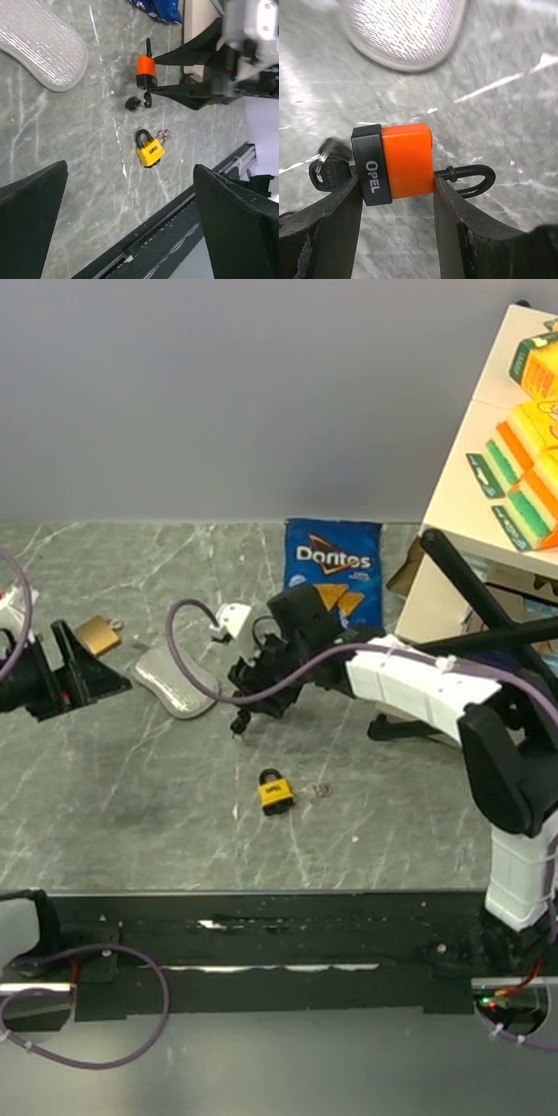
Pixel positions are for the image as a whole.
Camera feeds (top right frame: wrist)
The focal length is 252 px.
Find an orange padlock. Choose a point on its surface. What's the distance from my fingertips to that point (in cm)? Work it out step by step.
Where the fingertips would meet: pixel (397, 182), depth ≈ 14.9 cm
Orange padlock: pixel (405, 159), depth ≈ 13.1 cm
Ahead = object depth − fingertip depth = 13.1 − 14.9 = -1.8 cm
Right of the fingertips ≈ 0.5 cm
Down from the fingertips ≈ -1.4 cm
Total distance = √(ahead² + right² + down²) = √((-1.8)² + 0.5² + (-1.4)²) = 2.3 cm
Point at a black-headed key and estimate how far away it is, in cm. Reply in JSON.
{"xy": [328, 174], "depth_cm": 14.2}
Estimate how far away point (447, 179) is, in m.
0.15
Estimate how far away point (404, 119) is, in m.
0.21
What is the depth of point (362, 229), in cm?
22.5
